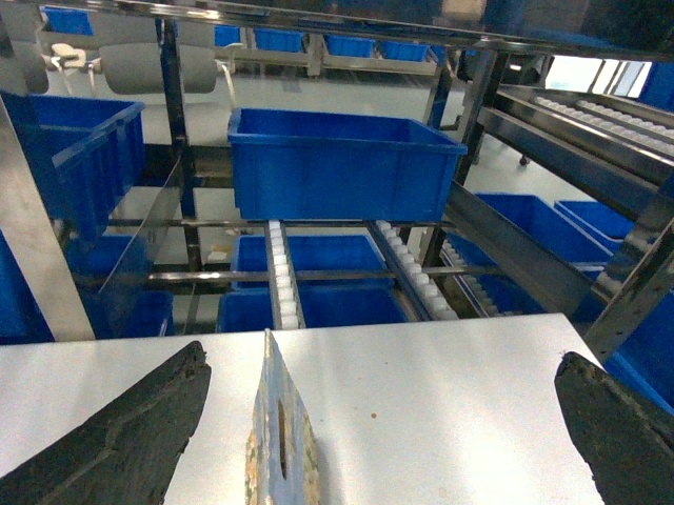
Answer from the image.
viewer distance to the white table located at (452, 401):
0.420 m
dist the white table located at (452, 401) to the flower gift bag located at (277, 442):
0.245 m
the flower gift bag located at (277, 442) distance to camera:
0.225 m
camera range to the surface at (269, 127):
1.038 m
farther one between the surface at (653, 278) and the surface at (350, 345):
the surface at (653, 278)
